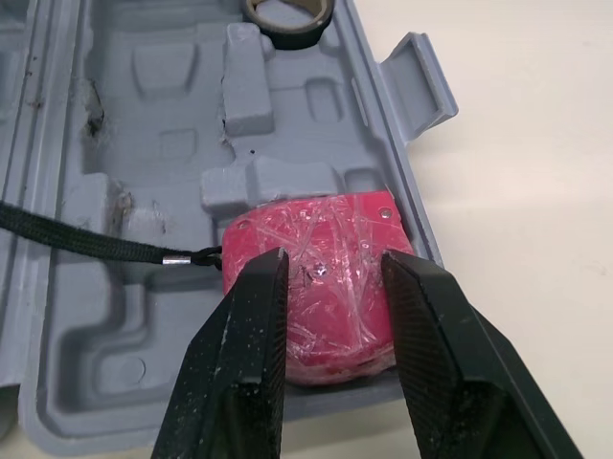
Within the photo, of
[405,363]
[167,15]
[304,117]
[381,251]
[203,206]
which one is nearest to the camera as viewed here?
[405,363]

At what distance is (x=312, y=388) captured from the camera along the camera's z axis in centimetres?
10.3

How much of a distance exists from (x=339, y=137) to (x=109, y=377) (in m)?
0.115

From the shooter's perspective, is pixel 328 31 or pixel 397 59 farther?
pixel 328 31

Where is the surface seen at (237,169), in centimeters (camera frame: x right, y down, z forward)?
(-2.5, -2.2, 13.2)

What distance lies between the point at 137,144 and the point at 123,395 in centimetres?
9.0

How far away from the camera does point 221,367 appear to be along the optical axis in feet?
0.196

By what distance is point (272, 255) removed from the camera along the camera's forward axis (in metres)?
0.093

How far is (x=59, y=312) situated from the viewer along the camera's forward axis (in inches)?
4.12

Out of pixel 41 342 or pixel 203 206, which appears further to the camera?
pixel 203 206

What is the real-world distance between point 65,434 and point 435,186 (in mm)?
146

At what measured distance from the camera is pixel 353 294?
0.098 metres

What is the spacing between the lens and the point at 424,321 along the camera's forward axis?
7.0 centimetres

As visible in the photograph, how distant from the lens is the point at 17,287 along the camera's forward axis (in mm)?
104

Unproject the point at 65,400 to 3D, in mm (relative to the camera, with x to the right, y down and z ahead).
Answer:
(-66, 46, 102)

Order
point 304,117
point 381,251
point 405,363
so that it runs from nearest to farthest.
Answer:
1. point 405,363
2. point 381,251
3. point 304,117

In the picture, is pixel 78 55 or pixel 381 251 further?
pixel 78 55

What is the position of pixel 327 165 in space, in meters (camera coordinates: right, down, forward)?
(0.007, -0.024, 0.132)

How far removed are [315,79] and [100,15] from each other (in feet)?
0.330

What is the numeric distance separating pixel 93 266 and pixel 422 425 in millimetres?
98

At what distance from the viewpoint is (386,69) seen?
0.144 metres

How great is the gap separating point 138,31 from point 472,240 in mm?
173

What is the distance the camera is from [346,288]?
99 mm
